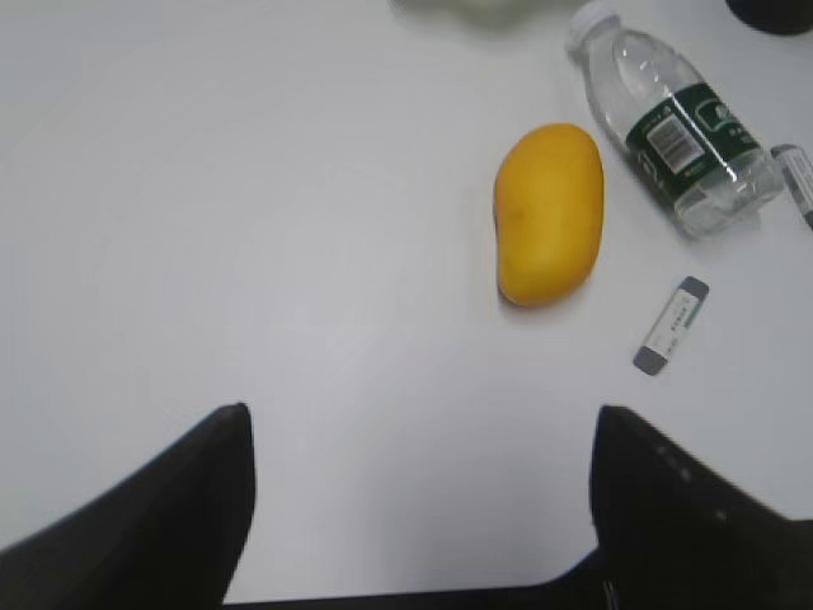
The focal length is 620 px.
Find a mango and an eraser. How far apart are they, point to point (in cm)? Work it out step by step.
Mango: at (550, 214), depth ≈ 35.2 cm
Eraser: at (670, 325), depth ≈ 37.3 cm
Difference in the image plane ≈ 9.9 cm
Depth difference = 37.3 - 35.2 = 2.1 cm
Straight-line distance = sqrt(difference in the image plane^2 + depth difference^2) = sqrt(9.9^2 + 2.1^2) = 10.1 cm
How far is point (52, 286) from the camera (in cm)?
39.2
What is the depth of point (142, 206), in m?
0.412
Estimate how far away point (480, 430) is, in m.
0.361
